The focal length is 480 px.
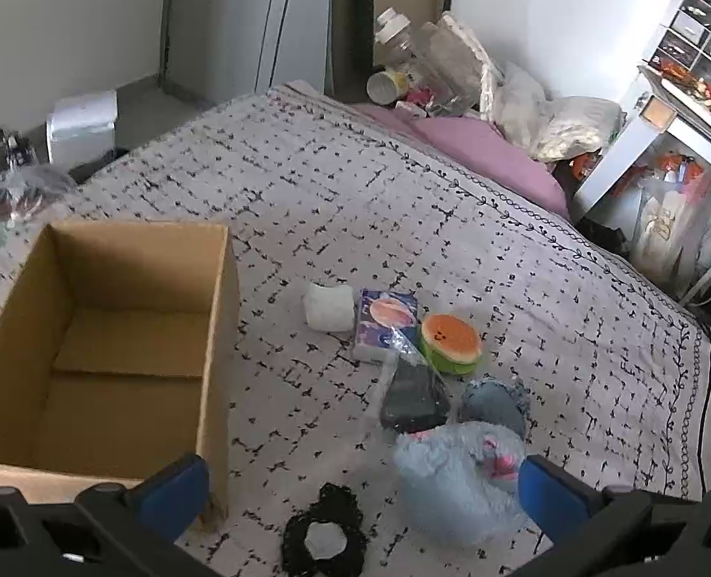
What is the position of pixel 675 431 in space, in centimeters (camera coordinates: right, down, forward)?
(35.1, 14.7, 42.6)

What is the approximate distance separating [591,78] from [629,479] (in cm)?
84.9

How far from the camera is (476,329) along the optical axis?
1.463 ft

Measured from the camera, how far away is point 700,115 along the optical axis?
1.676 ft

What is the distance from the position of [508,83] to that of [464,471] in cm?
74.2

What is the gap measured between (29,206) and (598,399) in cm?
119.1

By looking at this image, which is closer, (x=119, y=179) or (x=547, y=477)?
(x=547, y=477)

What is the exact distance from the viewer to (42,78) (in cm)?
109.1

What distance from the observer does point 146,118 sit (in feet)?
4.598

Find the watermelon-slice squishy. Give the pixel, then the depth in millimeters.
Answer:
[450,342], 390 millimeters

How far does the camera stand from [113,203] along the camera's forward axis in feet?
1.497

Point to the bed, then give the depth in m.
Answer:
[436,223], 0.539 m

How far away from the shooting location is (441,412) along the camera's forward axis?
320 millimetres

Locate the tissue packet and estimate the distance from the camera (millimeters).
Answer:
(385, 323), 401 millimeters

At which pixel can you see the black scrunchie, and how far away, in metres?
(325, 535), 0.269 metres

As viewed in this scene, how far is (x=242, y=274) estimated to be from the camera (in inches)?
17.25

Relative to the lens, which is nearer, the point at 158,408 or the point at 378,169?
the point at 158,408

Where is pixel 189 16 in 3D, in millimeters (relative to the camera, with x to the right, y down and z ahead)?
(-532, -896, 1320)

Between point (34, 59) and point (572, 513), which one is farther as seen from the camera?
point (34, 59)

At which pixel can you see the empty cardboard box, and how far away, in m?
(99, 353), 0.342 m

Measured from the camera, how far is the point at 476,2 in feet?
3.021

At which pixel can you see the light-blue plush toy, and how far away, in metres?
(455, 482), 0.266 metres

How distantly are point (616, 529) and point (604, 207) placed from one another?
110.9cm
